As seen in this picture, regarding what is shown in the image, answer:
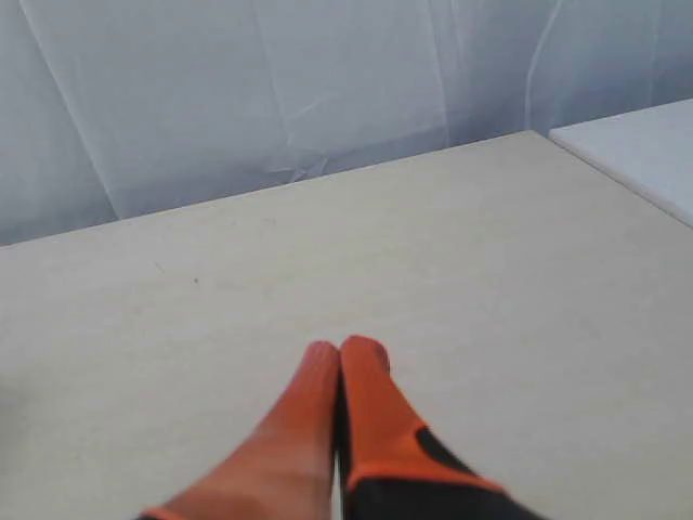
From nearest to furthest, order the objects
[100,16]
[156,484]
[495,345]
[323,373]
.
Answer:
[323,373]
[156,484]
[495,345]
[100,16]

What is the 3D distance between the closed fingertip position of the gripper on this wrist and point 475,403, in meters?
0.254

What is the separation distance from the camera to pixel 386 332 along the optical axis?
16.46 inches

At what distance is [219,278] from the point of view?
520 mm

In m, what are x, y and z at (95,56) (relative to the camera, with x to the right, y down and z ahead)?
(-0.294, -0.213, 0.635)

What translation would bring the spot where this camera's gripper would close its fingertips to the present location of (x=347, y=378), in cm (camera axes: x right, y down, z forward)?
(0.1, -0.6, -2.3)

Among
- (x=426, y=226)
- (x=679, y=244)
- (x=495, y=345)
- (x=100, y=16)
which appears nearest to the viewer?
(x=495, y=345)

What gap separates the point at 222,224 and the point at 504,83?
427 millimetres

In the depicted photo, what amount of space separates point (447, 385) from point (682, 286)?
0.664 ft

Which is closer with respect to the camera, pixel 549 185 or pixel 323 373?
pixel 323 373

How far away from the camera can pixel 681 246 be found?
17.73 inches

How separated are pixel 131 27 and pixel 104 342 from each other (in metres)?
0.374

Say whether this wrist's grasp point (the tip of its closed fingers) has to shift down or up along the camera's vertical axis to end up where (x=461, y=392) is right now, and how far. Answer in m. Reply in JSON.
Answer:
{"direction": "down", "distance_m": 0.072}

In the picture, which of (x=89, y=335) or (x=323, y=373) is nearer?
(x=323, y=373)

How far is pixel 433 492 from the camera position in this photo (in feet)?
0.213

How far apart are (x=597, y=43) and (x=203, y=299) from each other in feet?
2.032

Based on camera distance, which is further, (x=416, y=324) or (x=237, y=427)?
(x=416, y=324)

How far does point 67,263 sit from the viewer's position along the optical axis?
0.594 metres

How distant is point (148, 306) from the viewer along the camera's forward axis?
500 millimetres

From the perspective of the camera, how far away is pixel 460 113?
74.6 centimetres

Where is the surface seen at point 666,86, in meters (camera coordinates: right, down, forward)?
(0.467, -0.220, 0.783)

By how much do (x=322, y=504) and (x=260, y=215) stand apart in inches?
22.52

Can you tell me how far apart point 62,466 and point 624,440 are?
35.2 cm

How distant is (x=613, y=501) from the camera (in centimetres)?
28.1

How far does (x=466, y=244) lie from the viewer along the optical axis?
50.4 cm

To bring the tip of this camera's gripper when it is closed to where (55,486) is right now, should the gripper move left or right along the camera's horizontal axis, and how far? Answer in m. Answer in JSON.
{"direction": "left", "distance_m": 0.184}

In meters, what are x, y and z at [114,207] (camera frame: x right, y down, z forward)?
(-0.314, -0.041, 0.729)
